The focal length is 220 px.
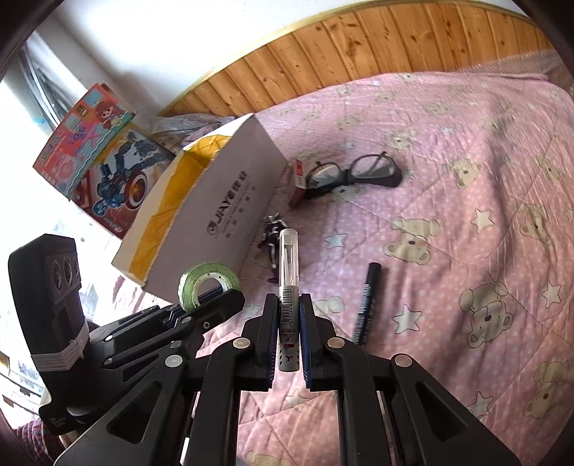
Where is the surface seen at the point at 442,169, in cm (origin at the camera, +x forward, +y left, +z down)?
(22.3, -20.3, -9.6)

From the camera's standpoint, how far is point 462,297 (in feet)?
0.457

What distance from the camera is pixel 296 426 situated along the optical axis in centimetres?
15.5

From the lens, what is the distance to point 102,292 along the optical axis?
634mm

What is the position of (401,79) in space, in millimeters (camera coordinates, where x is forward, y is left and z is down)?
(378, -282, -404)

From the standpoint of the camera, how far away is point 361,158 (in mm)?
278

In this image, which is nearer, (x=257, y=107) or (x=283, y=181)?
(x=283, y=181)

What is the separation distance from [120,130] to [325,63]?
0.877 metres

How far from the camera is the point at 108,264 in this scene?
0.739 metres

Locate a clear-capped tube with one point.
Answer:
[289,272]

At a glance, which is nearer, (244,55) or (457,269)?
(457,269)

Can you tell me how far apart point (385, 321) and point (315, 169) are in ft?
0.767

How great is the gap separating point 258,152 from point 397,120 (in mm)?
255

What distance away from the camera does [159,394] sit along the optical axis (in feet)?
0.169

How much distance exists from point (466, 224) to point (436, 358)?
13.9 centimetres

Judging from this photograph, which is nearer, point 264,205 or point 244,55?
point 264,205

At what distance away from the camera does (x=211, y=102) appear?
2.267ft

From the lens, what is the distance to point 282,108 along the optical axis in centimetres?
58.5
